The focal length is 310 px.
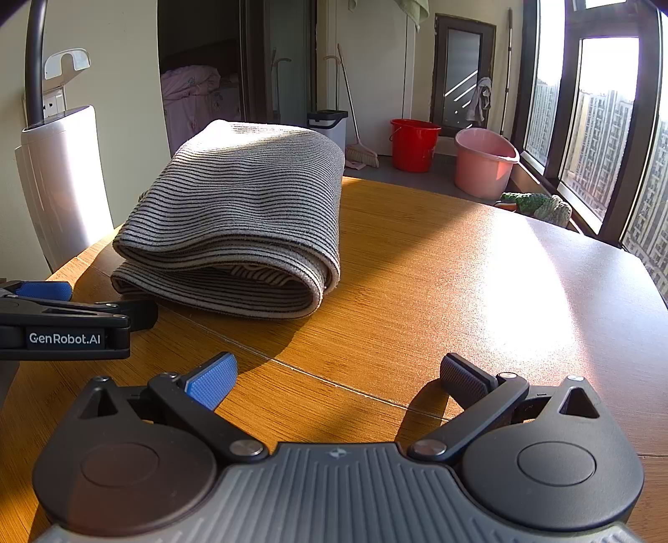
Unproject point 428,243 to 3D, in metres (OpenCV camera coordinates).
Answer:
(0.074, -0.031, 0.244)

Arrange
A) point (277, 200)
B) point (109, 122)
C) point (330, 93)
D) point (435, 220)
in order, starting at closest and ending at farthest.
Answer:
point (277, 200)
point (435, 220)
point (109, 122)
point (330, 93)

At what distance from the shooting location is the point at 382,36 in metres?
1.611

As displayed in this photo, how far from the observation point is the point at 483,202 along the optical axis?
1.630 meters

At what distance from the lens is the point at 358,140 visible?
2.019 metres

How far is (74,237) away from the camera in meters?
0.280

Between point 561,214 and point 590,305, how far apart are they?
1233mm

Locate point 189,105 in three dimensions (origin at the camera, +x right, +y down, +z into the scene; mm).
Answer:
(-903, -1069, 1502)

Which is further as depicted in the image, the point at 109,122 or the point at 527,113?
the point at 527,113

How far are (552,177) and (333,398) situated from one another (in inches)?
73.48

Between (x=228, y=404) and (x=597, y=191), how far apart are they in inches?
61.66

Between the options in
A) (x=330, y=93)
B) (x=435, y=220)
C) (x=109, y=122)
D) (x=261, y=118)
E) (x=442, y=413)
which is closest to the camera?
(x=442, y=413)

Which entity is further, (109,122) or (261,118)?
(261,118)

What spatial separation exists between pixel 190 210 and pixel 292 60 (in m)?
2.145

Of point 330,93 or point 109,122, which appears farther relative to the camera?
point 330,93

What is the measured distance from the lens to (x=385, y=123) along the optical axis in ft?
6.619

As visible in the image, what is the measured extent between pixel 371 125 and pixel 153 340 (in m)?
2.219

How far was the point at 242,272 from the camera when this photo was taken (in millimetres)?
172

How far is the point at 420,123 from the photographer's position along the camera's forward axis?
1971 mm

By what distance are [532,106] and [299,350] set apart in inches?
95.09

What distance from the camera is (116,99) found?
0.488m

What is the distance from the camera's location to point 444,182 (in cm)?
183.0

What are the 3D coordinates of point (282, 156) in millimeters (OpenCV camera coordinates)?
(-45, -100, 230)
